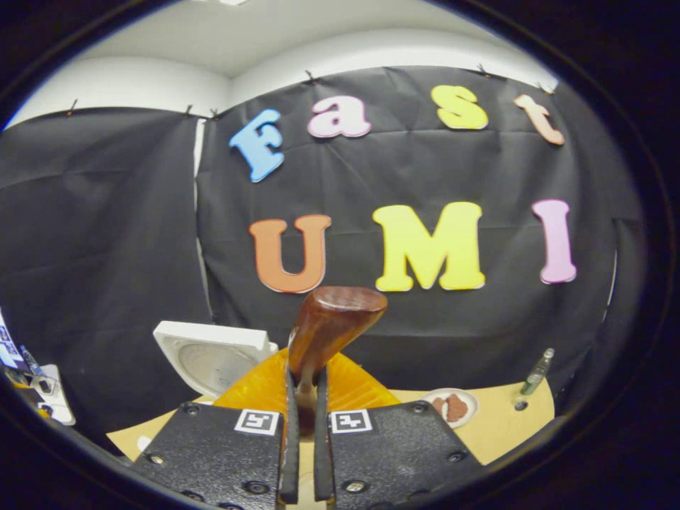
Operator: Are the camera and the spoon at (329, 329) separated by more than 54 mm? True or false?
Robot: True.
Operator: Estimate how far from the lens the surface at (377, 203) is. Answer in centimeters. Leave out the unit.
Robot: 72.8
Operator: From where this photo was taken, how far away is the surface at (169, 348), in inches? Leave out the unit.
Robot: 12.1
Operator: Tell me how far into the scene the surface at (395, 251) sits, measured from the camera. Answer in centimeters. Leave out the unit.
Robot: 71.6
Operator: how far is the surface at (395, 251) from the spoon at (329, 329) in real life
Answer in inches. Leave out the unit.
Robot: 26.2
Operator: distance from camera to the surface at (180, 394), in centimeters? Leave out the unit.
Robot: 68.4
